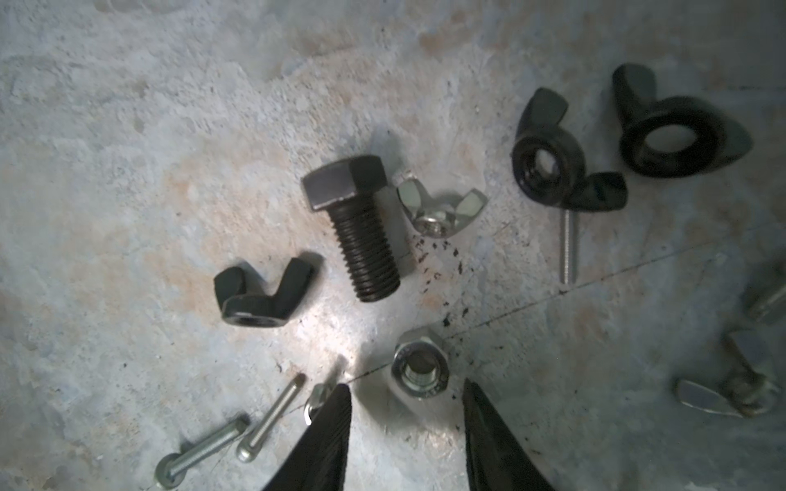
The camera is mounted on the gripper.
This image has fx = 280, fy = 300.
<question>how much do we translate the arm in the plane perpendicular to the gripper's axis to target the hex nut located at [418, 367]
In meters, please. No need to be exact.</question>
<answer>right: 0.01 m; up: 0.01 m</answer>
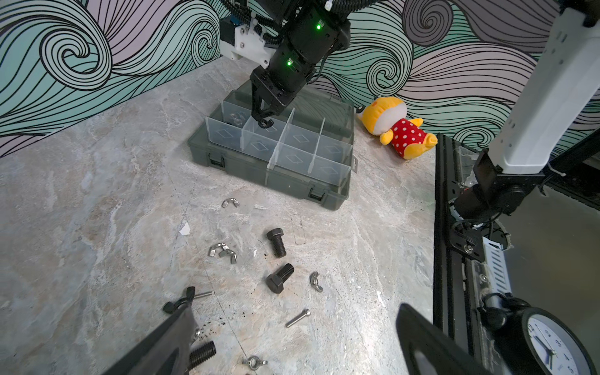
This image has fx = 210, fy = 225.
<question>how much do we translate the arm in the plane perpendicular to the gripper's axis to target the thin screw located at [305, 314]
A. right: 0.01 m; down: 0.18 m
B. right: 0.01 m; up: 0.18 m</question>
<answer>A.</answer>
